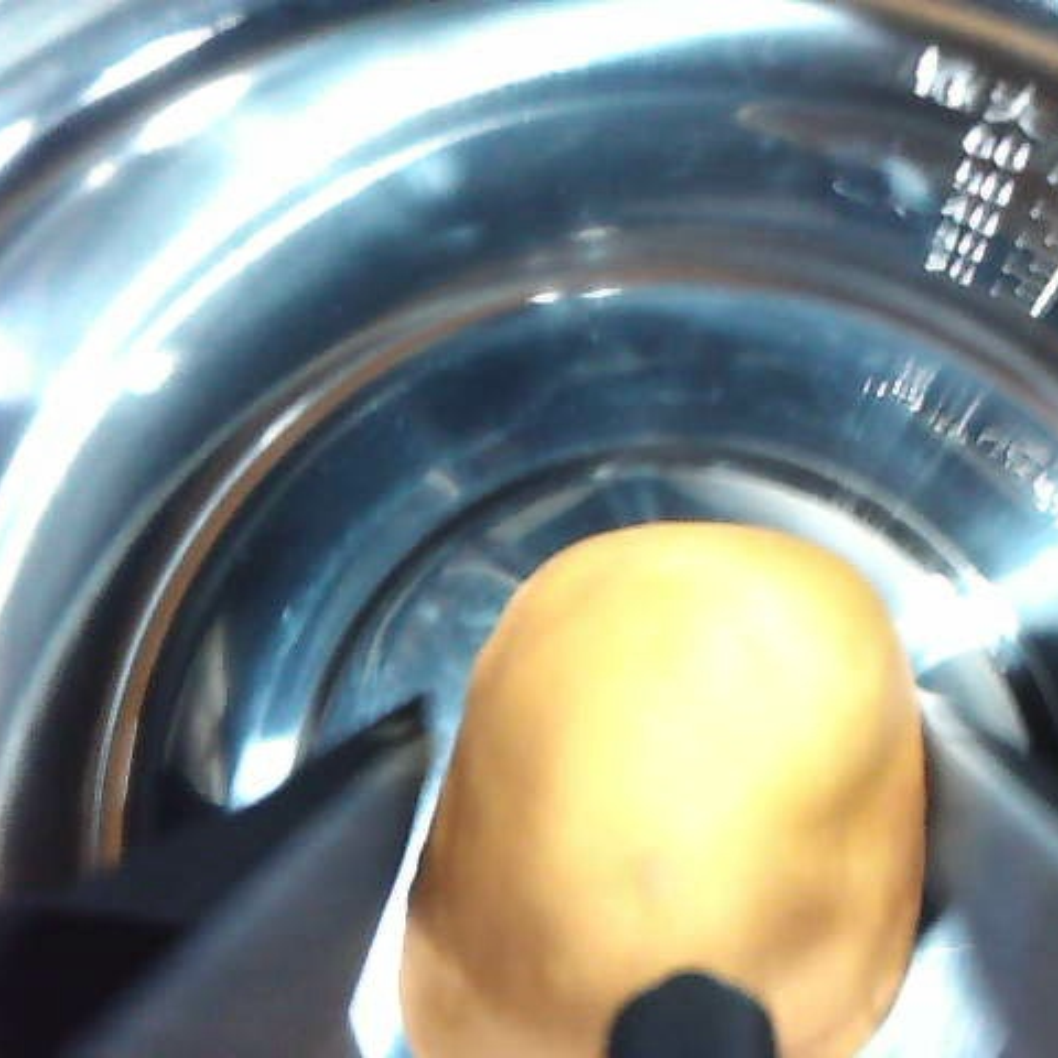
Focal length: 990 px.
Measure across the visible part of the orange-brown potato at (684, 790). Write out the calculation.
Physical size ≈ 5.4 cm
Edge pixels: (441, 790), (926, 790)
Size in pixels = 926 − 441 = 485 px
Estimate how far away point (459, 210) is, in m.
0.133
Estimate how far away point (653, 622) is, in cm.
9.8
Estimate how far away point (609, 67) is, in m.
0.116
